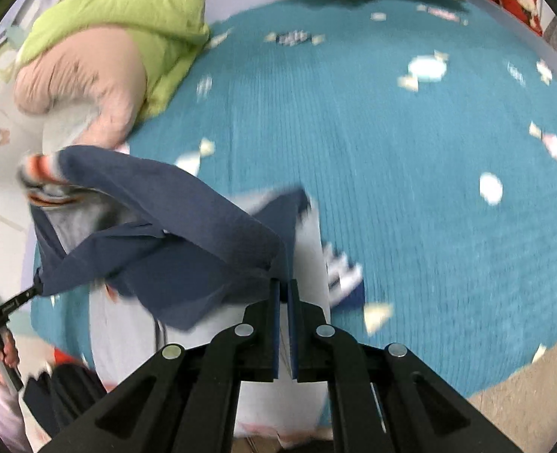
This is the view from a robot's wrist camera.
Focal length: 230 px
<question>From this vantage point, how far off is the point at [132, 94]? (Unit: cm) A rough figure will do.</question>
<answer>I'd say 41 cm.</answer>
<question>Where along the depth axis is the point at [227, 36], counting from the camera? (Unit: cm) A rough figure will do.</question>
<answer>53 cm.</answer>
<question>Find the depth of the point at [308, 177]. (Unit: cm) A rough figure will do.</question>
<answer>32 cm or so.</answer>
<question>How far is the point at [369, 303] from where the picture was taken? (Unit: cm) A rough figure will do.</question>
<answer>25 cm or so.</answer>
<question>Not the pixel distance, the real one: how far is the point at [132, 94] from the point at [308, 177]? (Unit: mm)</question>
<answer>It comes to 474 mm.</answer>
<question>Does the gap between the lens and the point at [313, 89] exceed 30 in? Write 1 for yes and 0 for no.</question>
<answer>0</answer>
